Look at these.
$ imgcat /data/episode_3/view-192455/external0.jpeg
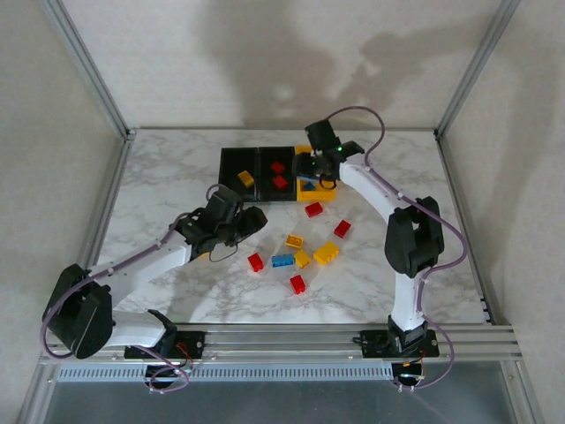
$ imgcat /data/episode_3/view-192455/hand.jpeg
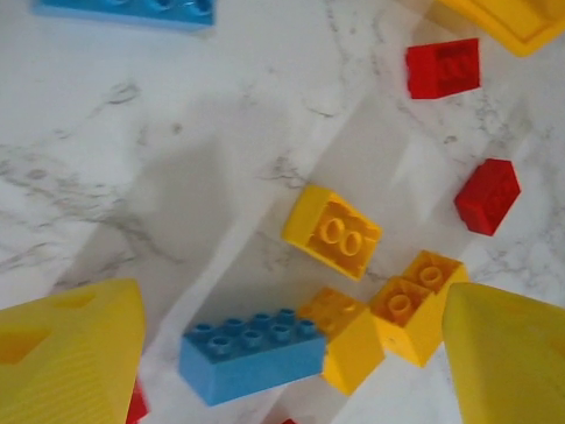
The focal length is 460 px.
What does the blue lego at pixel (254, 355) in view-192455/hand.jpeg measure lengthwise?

69 mm

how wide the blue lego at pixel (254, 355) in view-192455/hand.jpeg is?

33 mm

